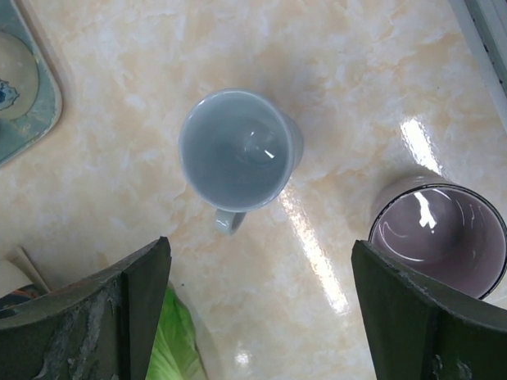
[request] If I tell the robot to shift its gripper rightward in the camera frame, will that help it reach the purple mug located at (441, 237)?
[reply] yes
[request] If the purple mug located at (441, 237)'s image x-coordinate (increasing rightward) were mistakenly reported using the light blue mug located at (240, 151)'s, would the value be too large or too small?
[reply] too small
